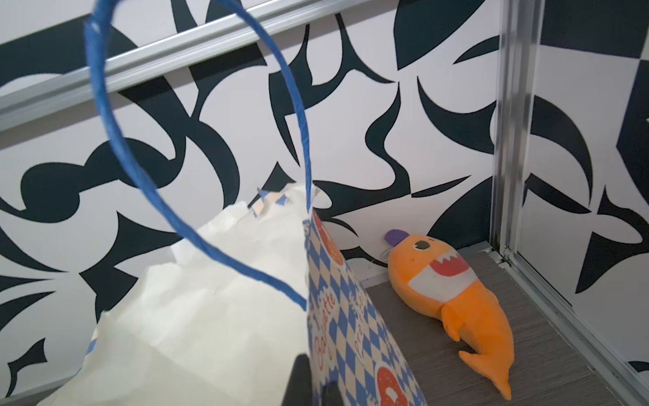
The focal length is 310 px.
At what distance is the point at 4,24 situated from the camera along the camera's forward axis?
0.347 m

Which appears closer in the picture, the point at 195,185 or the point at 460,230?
the point at 195,185

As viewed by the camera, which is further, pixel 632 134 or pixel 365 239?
pixel 365 239

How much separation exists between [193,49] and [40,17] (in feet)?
0.524

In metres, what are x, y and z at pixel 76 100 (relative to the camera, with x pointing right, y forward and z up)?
(-0.282, 0.360, 0.107)

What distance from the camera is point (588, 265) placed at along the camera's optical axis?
0.402 metres

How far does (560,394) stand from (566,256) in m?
0.190

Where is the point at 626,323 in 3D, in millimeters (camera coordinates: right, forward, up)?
(378, 365, -141)

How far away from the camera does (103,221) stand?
0.462 metres

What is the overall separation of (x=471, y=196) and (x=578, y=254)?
174mm

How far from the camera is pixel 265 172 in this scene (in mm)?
465

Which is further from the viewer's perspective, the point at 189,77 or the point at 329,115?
the point at 329,115

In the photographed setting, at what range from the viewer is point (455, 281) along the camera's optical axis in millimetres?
415

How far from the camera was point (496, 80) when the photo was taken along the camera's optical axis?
1.484ft

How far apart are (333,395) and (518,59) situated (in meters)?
0.480

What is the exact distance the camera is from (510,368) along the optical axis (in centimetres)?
36.8

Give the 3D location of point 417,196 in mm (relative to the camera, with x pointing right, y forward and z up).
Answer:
(160, 522, 9)

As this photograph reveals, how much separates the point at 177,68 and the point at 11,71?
0.587 ft

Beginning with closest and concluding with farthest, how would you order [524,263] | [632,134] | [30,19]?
1. [632,134]
2. [30,19]
3. [524,263]

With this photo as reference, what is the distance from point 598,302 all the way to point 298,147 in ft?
1.511

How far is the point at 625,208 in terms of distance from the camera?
1.096ft

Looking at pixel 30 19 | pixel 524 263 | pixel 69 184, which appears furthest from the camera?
pixel 524 263

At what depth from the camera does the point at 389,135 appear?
468 millimetres
